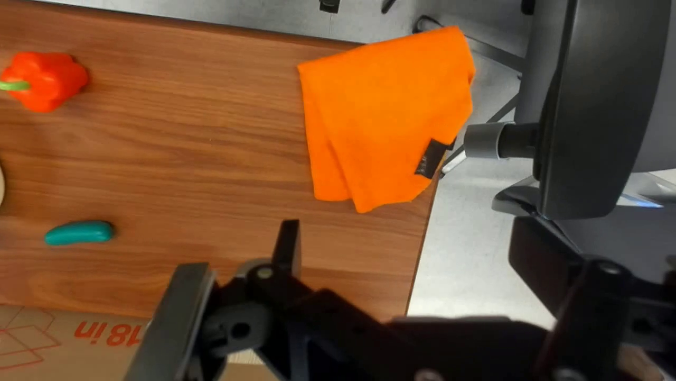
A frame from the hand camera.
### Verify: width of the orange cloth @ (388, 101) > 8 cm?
yes

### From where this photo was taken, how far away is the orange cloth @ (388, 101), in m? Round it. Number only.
0.38

